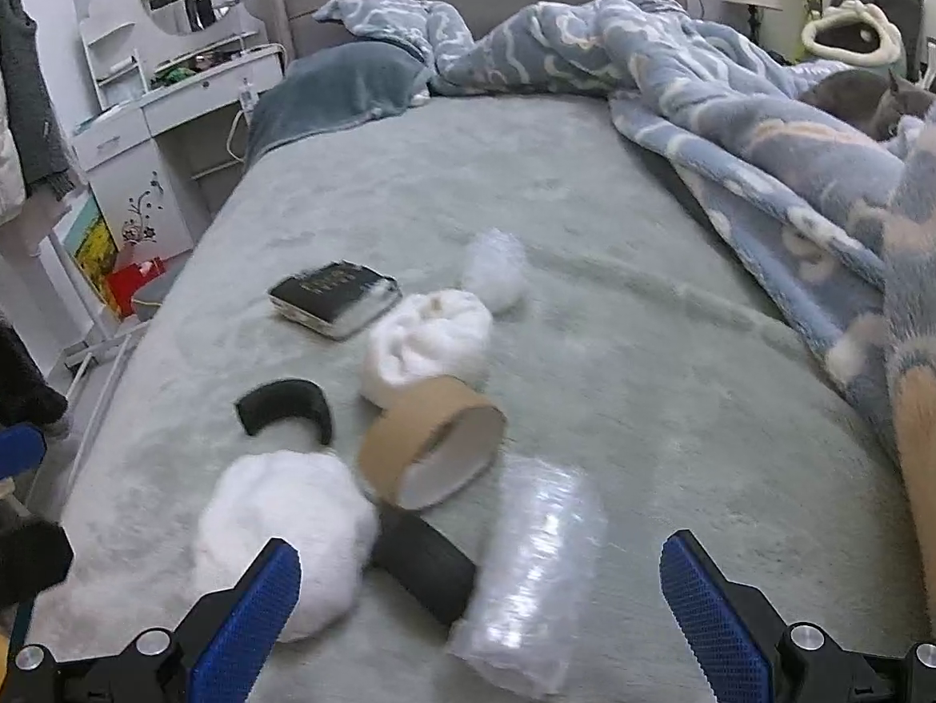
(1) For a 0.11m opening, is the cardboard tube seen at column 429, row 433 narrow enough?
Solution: yes
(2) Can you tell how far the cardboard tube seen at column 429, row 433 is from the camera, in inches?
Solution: 6.3in
